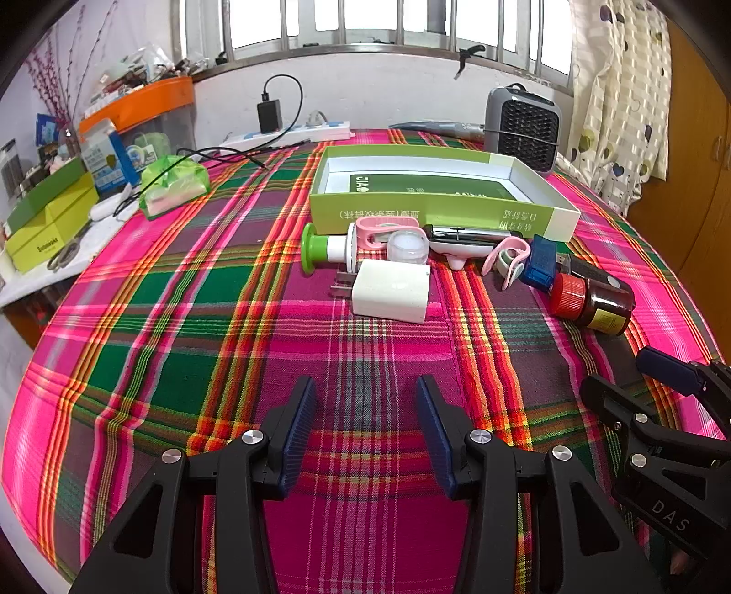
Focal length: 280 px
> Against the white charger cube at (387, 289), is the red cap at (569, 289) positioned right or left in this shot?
Right.
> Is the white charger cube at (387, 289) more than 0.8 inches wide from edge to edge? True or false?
True.
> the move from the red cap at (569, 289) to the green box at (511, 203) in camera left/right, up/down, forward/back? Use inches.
Left by 0 inches; up by 3 inches; forward by 2 inches.
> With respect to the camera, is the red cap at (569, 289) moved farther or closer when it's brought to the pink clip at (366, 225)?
Farther.
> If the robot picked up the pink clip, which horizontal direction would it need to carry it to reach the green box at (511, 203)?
Right.
